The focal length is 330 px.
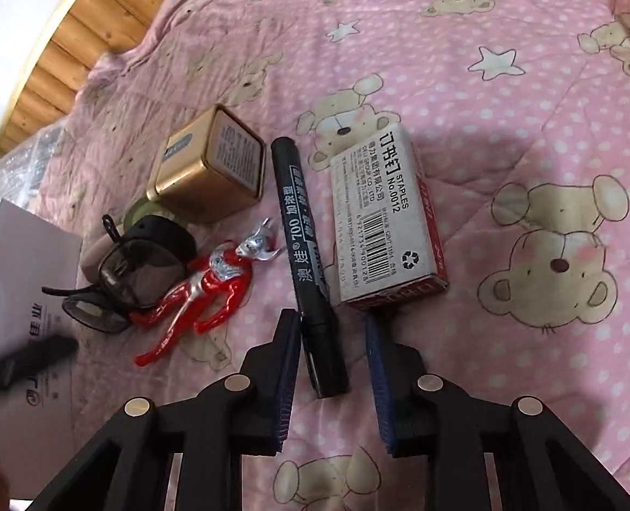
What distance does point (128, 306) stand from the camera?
0.657 feet

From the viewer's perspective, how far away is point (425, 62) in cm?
15.4

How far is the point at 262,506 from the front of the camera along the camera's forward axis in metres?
0.119

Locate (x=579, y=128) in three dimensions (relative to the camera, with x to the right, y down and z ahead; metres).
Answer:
(0.111, -0.051, 0.100)

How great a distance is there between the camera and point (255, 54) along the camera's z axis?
0.841 feet

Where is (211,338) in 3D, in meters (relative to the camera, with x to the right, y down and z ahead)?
(-0.055, 0.045, 0.169)

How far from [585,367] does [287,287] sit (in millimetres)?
127

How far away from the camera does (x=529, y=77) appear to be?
0.388 feet

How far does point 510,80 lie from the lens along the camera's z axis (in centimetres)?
12.4

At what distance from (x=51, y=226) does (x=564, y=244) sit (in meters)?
0.450

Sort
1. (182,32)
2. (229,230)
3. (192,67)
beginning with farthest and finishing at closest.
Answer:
(182,32) > (192,67) > (229,230)

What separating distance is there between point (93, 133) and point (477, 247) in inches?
23.43

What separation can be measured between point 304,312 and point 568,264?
0.102m

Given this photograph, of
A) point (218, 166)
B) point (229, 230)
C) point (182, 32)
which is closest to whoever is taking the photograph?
point (218, 166)

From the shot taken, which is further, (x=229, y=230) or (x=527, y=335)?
(x=229, y=230)

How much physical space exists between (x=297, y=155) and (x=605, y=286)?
0.157m

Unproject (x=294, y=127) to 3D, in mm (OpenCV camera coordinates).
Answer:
(-13, -76, 189)

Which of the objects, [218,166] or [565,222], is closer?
[565,222]

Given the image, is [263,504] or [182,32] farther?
[182,32]

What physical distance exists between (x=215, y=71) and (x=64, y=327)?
31.3 cm

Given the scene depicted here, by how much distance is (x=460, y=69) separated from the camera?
140 millimetres

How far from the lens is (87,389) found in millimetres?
232

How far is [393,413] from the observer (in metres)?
0.073
